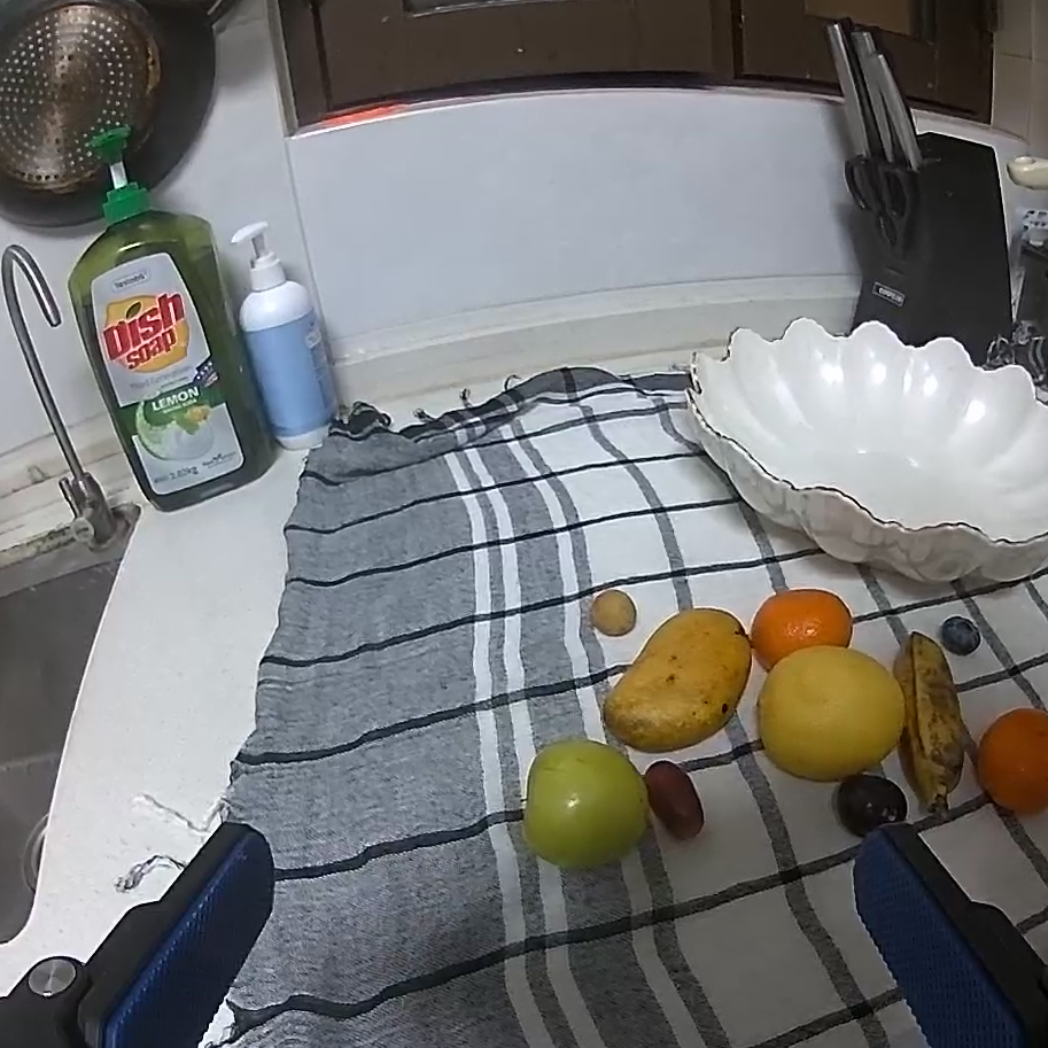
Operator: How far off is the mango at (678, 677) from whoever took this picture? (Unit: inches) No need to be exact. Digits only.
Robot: 11
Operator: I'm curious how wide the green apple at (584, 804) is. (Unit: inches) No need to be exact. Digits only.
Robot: 2
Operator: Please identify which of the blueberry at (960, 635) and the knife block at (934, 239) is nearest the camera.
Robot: blueberry
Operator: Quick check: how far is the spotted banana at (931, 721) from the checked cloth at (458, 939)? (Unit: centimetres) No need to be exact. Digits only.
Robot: 21
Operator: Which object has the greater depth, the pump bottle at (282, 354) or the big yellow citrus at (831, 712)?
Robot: pump bottle
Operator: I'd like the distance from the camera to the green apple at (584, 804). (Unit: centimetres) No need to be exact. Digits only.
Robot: 24
